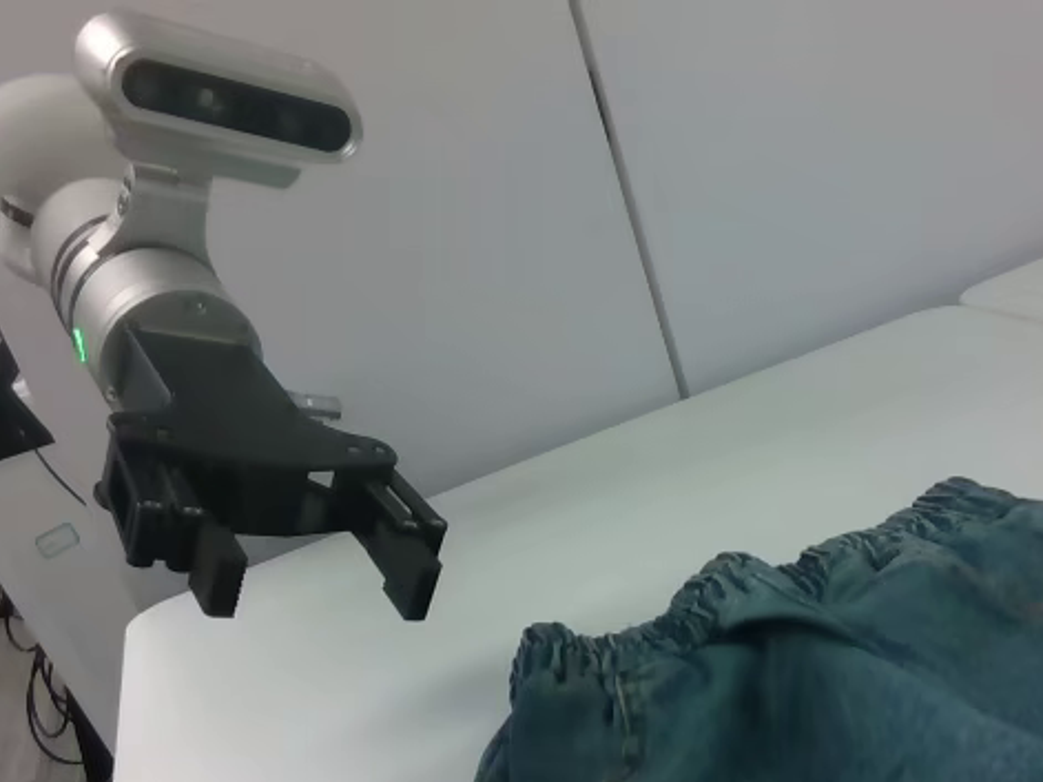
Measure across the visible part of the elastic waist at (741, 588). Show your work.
Actual size ~ 24.1 cm
Edges: (513, 676), (999, 491)
Size in pixels = sqrt((999 - 513)**2 + (676 - 491)**2) = 520 px
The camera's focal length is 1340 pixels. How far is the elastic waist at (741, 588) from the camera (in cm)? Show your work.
Depth = focal length * actual size / size in pixels = 1340 * 24.1 / 520 = 62.1 cm
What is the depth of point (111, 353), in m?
0.486
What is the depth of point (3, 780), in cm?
231.8
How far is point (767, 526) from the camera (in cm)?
68.5
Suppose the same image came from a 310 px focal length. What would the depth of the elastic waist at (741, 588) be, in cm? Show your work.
Depth = focal length * actual size / size in pixels = 310 * 24.1 / 520 = 14.4 cm
